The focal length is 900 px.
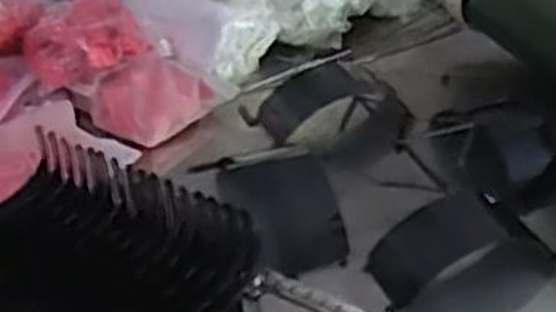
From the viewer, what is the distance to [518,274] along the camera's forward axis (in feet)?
2.526

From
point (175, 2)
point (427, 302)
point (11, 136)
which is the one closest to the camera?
point (427, 302)

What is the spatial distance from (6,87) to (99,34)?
104 millimetres

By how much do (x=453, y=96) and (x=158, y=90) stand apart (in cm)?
34.5

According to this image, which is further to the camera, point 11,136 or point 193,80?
point 193,80

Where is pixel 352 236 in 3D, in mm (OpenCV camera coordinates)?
(72, 78, 879)

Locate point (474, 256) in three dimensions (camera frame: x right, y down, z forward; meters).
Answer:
(0.161, 0.082, 0.738)

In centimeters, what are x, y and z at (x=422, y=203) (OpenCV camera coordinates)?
(12.7, 4.2, 78.5)

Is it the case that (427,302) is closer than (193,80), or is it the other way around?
(427,302)

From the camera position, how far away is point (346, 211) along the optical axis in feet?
2.876

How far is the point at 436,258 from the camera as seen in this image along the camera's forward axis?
75.4 cm

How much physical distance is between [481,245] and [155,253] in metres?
0.307

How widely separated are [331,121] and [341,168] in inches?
2.02

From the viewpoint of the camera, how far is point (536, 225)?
0.822m

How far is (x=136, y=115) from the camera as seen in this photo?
0.883 metres

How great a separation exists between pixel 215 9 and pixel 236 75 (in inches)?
2.94

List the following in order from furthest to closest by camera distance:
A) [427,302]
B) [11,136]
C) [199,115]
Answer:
[199,115]
[11,136]
[427,302]

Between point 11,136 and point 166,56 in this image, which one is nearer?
point 11,136

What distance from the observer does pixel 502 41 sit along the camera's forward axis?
1.058m

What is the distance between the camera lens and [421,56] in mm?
1066

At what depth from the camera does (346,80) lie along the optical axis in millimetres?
966

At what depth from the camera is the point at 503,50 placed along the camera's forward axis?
3.473ft

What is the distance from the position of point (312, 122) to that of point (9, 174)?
28.6cm
